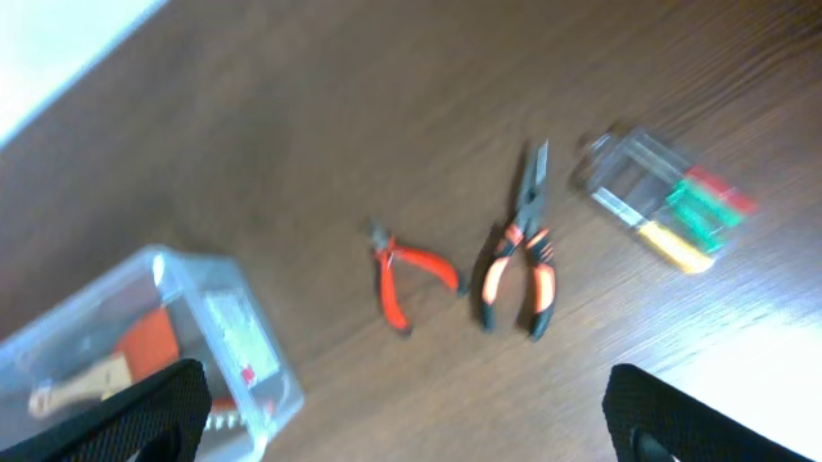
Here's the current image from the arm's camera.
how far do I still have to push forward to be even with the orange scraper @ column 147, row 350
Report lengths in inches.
10.3 inches
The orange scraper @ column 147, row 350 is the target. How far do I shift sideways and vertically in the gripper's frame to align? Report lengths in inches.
10.6 inches left; 8.6 inches down
